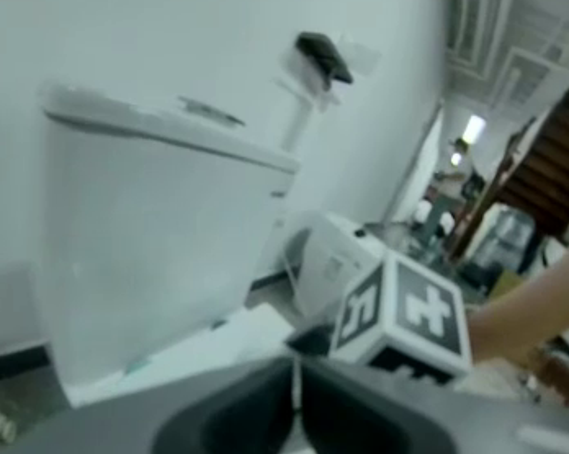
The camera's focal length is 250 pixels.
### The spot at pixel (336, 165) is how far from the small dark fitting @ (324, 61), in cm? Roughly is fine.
64 centimetres

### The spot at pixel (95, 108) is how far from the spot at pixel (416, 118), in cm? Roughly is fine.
284 centimetres

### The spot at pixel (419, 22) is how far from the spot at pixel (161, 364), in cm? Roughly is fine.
209 centimetres

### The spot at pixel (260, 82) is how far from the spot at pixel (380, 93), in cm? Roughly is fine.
99 centimetres

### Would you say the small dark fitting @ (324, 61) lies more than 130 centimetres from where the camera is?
no

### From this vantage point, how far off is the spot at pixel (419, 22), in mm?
1231 millimetres

